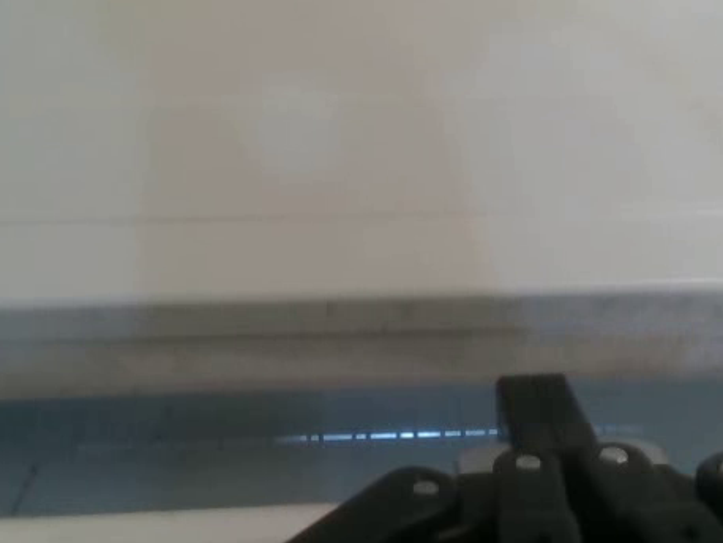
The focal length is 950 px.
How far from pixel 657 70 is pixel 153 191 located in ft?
0.422

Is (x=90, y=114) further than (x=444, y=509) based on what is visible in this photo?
Yes

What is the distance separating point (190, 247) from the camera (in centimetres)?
21.6

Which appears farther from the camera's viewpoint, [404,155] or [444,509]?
[404,155]

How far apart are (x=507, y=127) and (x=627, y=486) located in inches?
4.89

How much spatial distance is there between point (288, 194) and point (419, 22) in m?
0.061

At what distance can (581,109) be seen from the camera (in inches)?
9.30

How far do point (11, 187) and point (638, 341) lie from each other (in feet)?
0.499

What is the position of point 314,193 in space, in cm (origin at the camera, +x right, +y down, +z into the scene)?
(-1.1, -1.8, 22.3)

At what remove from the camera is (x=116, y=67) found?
236 millimetres

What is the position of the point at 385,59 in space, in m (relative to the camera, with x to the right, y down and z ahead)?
(0.006, -0.054, 0.240)

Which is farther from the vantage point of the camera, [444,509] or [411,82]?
[411,82]

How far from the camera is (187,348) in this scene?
0.736ft

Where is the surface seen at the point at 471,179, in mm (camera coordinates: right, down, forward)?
(26, -22, 227)

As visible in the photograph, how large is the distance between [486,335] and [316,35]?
0.087 meters

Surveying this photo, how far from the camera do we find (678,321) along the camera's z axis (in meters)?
0.227

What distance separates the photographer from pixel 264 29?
0.243m

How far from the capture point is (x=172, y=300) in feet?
0.692

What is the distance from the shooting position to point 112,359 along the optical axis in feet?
0.743

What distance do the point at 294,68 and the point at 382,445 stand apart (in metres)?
0.302

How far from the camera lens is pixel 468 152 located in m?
0.230
